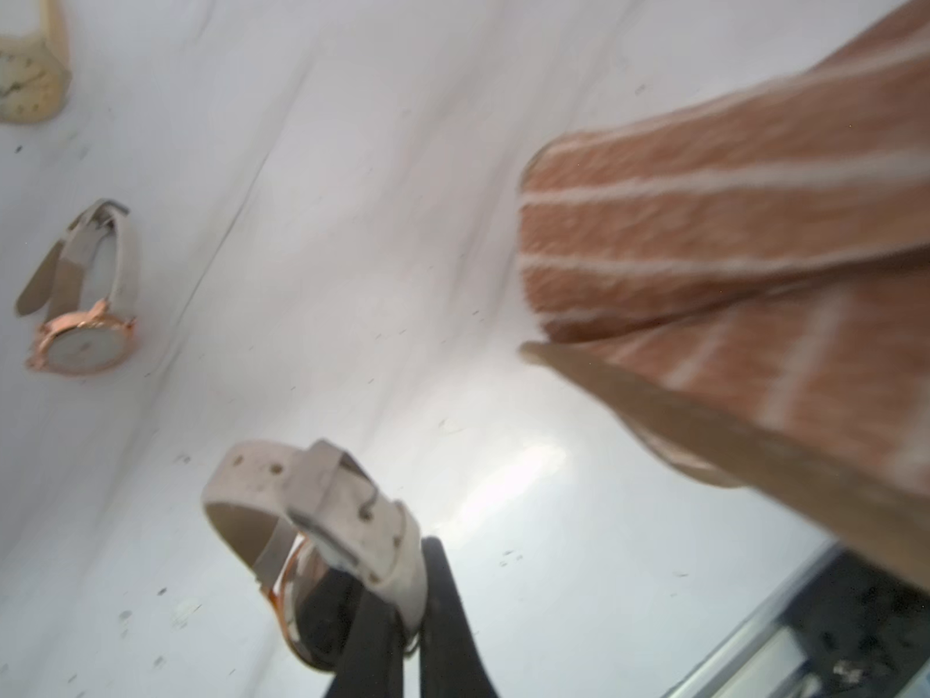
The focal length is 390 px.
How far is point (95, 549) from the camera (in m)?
0.16
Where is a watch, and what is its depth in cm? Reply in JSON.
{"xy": [83, 340], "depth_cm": 15.4}
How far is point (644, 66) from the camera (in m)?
0.20
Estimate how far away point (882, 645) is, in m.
0.20
